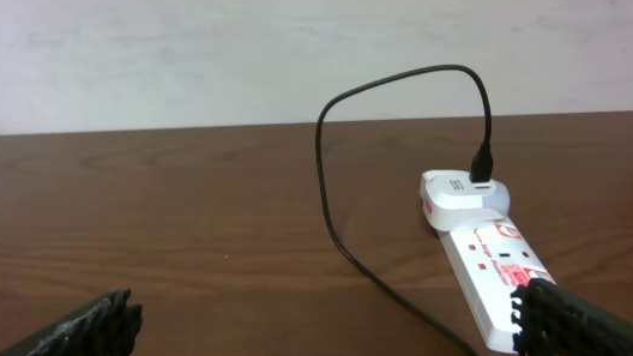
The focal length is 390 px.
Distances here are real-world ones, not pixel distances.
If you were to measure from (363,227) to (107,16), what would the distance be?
460 millimetres

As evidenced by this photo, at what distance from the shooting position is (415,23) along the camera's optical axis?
1.766 feet

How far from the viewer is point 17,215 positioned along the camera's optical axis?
43.4 centimetres

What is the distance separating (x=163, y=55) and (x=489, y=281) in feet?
1.69

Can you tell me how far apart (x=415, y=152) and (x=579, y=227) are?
201mm

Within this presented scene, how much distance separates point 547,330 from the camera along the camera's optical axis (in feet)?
0.27

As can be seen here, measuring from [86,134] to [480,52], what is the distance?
0.61 metres

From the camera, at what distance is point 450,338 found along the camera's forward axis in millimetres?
270

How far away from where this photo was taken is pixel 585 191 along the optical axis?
0.42 m

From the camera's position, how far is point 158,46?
1.829ft

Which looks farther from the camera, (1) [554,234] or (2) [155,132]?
(2) [155,132]

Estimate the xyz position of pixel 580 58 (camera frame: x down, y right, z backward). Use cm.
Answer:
(-17.3, 38.2, -55.9)

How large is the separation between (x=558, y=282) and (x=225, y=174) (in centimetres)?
36.6

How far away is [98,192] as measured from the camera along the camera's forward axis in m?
0.47

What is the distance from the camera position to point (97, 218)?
1.379 feet

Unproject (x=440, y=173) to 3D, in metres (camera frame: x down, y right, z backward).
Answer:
(-0.005, 0.124, -0.389)

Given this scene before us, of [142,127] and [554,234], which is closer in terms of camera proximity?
[554,234]

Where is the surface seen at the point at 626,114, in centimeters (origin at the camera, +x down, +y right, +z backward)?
(-9.6, 46.8, -58.2)

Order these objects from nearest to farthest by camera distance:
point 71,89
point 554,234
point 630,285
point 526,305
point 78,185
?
point 526,305 < point 630,285 < point 554,234 < point 78,185 < point 71,89

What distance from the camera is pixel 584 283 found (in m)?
0.31

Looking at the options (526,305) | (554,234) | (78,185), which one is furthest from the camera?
(78,185)

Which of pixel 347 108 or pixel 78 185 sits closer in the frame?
pixel 78 185

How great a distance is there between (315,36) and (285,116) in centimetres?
12.9
